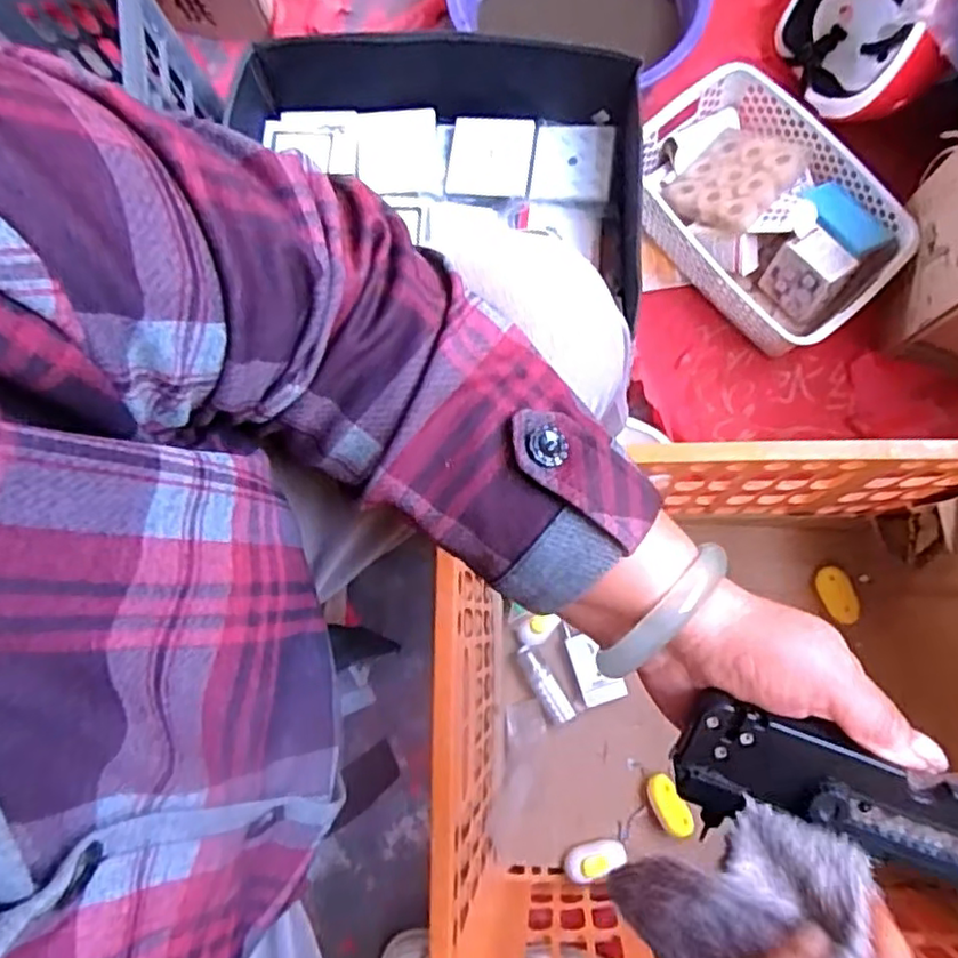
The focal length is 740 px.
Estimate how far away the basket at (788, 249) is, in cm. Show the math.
Edge pixels: (661, 111), (861, 311)
True size ≈ 31.5 cm
Apparent size = √((861 - 661)² + (311 - 111)²) = 283 px
Depth = focal length · true size / apparent size = 740 · 31.5 / 283 = 82.4 cm
